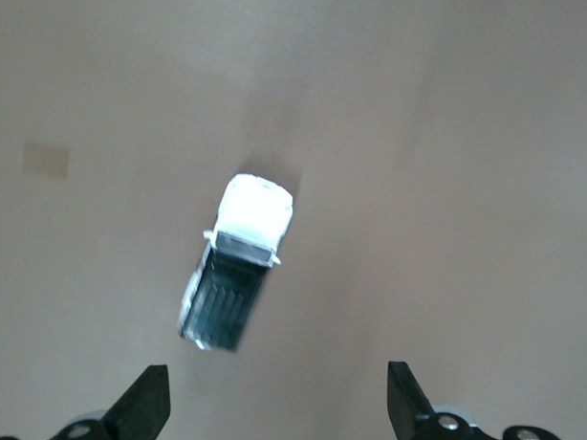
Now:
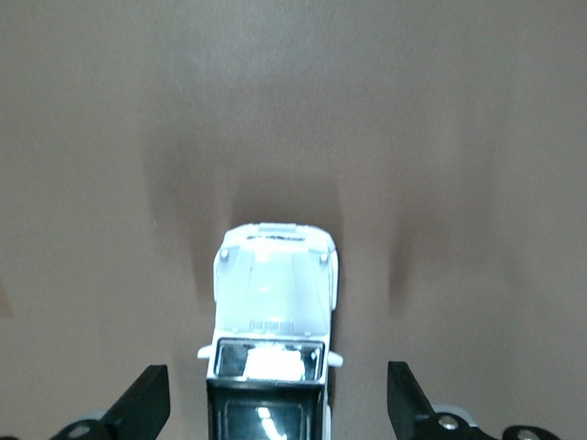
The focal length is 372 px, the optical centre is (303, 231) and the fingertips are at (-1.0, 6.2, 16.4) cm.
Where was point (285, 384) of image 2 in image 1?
[250, 261]
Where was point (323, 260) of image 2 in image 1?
[287, 207]
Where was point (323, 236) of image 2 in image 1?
[289, 196]
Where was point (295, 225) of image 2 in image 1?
[276, 184]
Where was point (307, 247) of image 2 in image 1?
[280, 198]
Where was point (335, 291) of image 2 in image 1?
[286, 227]
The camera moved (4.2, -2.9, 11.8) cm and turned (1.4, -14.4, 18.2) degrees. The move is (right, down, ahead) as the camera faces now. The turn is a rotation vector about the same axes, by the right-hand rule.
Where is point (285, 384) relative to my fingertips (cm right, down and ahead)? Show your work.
Same point in image 1: (250, 261)
Lens distortion: small
With the camera's turn undone = (250, 261) rotated by (-1.4, 14.4, -18.2) degrees = (356, 270)
Parallax in y = 270 - 384 = -114 px
Pixels from centre = 270 - 231 = 39 px
Depth = (focal length × move down - pixels from centre × move ahead) / parallax = (372 × (-2.9) - 39 × 11.8) / (-114) = (-1078.8 - 460.2) / (-114) = -1539 / (-114) = 13.5 cm
Right of the camera = (x - centre x) × depth / focal length = (285 - 303) × 13.5 / 372 = -0.7 cm
Down from the camera = (y - centre y) × depth / focal length = (384 - 231) × 13.5 / 372 = 5.6 cm
From the fingertips = (right, down, depth) - fingertips = (-0.7, 5.6, 13.5) - (-1.0, 6.2, 16.4) = (0.3, -0.6, -2.9) cm
Would the fingertips close on that exact spot? maybe
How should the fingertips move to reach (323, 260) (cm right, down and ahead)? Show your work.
Same point in image 1: (287, 207)
Lens distortion: small
With the camera's turn undone = (287, 207) rotated by (-1.4, 14.4, -18.2) degrees = (375, 207)
Parallax in y = 207 - 260 = -53 px
Pixels from centre = 207 - 231 = -24 px
Depth = (focal length × move down - pixels from centre × move ahead) / parallax = (372 × (-2.9) - (-24) × 11.8) / (-53) = (-1078.8 - (-283.2)) / (-53) = -795.6 / (-53) = 15.0 cm
Right of the camera = (x - centre x) × depth / focal length = (323 - 303) × 15.0 / 372 = 0.8 cm
Down from the camera = (y - centre y) × depth / focal length = (260 - 231) × 15.0 / 372 = 1.2 cm
From the fingertips = (right, down, depth) - fingertips = (0.8, 1.2, 15.0) - (-1.0, 6.2, 16.4) = (1.8, -5.0, -1.4) cm
Would the fingertips close on that exact spot? no
